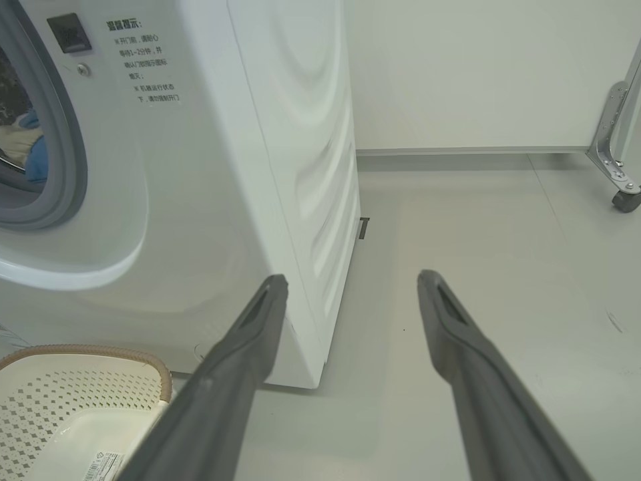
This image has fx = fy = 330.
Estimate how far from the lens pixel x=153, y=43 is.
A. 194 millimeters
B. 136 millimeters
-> A.
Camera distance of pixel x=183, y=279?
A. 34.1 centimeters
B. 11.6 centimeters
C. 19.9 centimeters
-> A.
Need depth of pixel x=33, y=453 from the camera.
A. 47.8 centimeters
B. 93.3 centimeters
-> A.
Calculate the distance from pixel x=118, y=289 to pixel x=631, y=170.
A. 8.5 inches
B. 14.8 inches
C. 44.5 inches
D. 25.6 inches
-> C.
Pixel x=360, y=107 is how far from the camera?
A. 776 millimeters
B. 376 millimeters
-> A.
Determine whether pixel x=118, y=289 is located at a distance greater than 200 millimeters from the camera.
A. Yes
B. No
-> A.
